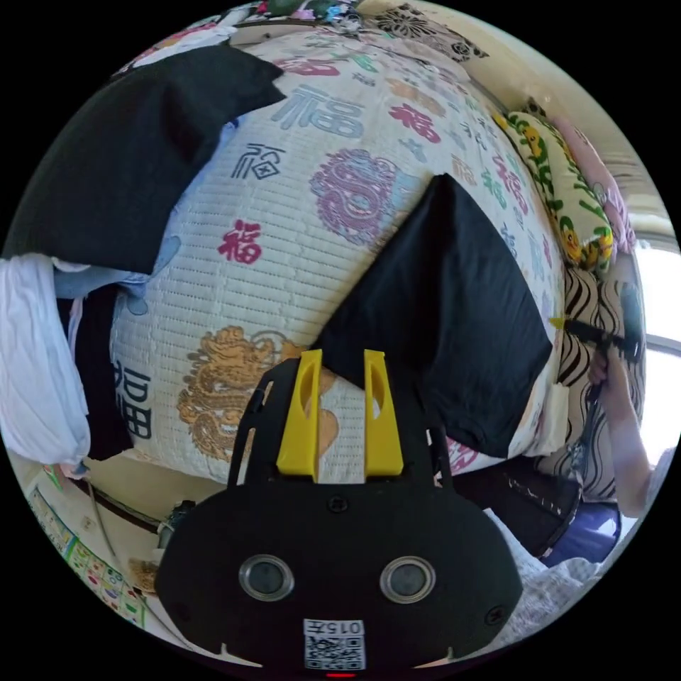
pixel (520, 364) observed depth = 31.8 centimeters
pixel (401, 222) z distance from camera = 20.3 centimeters
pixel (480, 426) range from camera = 29.1 centimeters
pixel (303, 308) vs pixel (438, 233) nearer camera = pixel (303, 308)
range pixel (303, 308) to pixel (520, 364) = 43.9 centimeters
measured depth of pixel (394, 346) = 21.4 centimeters
